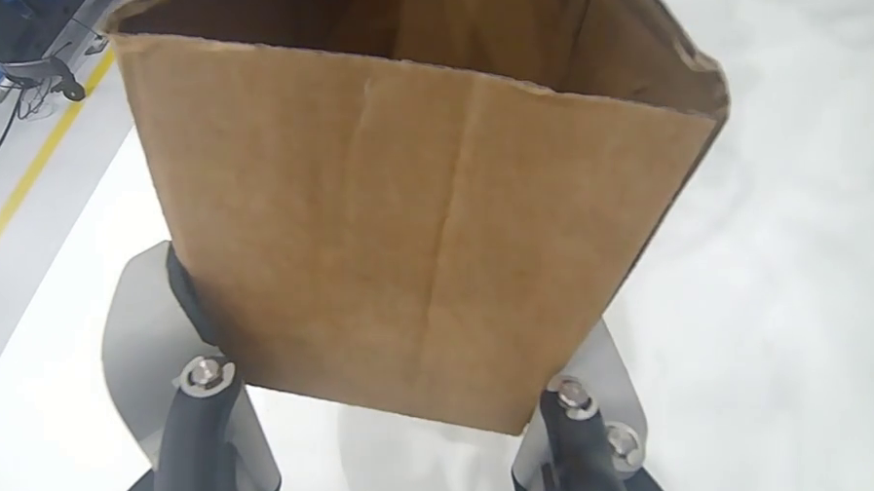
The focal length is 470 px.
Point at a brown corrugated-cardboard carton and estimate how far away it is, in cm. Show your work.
Position in the image: (420, 124)
Opposite edges: (128, 93), (725, 93)
Span in pixels = 725 - 128 = 597 px
True span ≈ 7.6 cm
Depth = focal length · true span / span in pixels = 470 · 7.6 / 597 = 6.0 cm
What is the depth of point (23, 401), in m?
0.26
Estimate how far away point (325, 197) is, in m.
0.07
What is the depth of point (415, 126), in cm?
6.0
